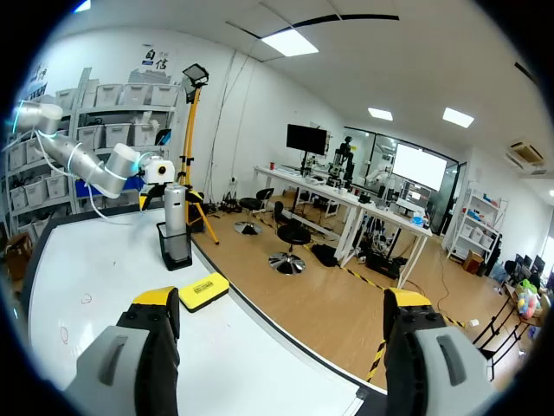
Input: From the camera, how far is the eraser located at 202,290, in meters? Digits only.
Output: 0.32
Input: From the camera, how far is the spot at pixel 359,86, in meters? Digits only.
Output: 2.65
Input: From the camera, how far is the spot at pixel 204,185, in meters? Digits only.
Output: 2.62
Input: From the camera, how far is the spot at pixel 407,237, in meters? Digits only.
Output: 3.30
